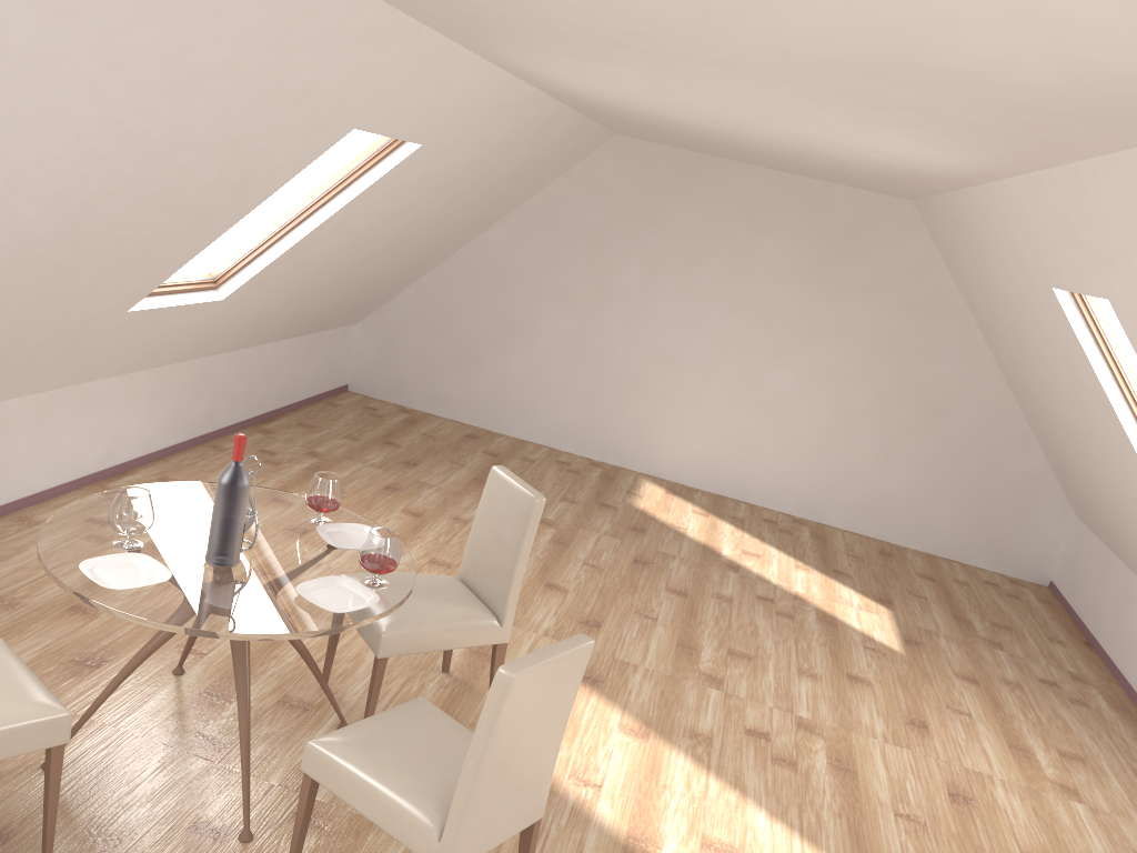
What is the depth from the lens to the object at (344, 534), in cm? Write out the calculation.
Edge pixels: (316, 527), (371, 528)
Physical size parallel to the image plane ≈ 19.9 cm
Size in the image = √((371 - 316)² + (528 - 527)²) = 55 px
Focal length ≈ 980 px
Distance = focal length × physical size / size in the image = 980 × 19.9 / 55 = 354.6 cm
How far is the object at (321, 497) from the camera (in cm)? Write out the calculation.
Edge pixels: (323, 471), (323, 523)
Physical size parallel to the image plane ≈ 19.3 cm
Size in the image = 523 - 471 = 52 px
Distance = focal length × physical size / size in the image = 980 × 19.3 / 52 = 363.7 cm
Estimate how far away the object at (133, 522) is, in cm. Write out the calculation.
Edge pixels: (131, 486), (131, 551)
Physical size parallel to the image plane ≈ 20.6 cm
Size in the image = 551 - 486 = 65 px
Distance = focal length × physical size / size in the image = 980 × 20.6 / 65 = 310.6 cm
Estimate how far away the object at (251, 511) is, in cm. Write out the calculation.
Edge pixels: (252, 455), (250, 549)
Physical size parallel to the image plane ≈ 31.1 cm
Size in the image = √((252 - 250)² + (549 - 455)²) = 94 px
Distance = focal length × physical size / size in the image = 980 × 31.1 / 94 = 324.2 cm
